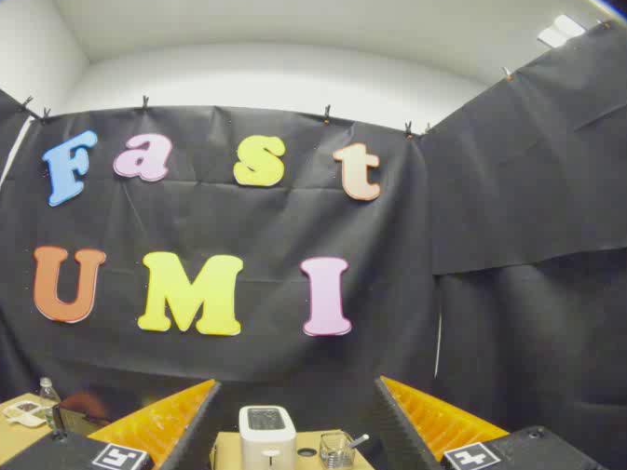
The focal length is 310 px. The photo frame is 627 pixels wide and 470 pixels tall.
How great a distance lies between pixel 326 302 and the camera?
1004 millimetres

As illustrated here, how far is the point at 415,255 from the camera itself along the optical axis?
1103mm

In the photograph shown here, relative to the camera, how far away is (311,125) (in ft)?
4.141

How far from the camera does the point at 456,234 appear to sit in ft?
3.325

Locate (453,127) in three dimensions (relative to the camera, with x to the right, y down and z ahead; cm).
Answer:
(59.0, -52.3, 108.6)

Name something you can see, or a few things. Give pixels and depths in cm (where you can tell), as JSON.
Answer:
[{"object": "oven", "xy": [83, 409]}, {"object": "small bottle", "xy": [47, 389]}, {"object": "white toaster", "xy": [265, 443], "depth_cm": 46.8}]

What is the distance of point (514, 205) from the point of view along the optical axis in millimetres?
779

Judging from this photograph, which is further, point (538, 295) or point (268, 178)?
point (268, 178)

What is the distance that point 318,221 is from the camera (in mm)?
1100

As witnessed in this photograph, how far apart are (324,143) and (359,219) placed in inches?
16.30

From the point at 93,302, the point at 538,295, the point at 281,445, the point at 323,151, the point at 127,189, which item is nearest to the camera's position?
the point at 281,445

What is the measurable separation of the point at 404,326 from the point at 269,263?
0.555 meters

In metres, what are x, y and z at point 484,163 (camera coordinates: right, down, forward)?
(0.614, -0.306, 0.916)

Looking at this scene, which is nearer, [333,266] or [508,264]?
[508,264]

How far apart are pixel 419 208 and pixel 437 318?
1.650 ft

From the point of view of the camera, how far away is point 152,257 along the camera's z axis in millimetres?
941

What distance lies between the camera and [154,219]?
3.232ft

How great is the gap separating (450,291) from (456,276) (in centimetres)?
6.5
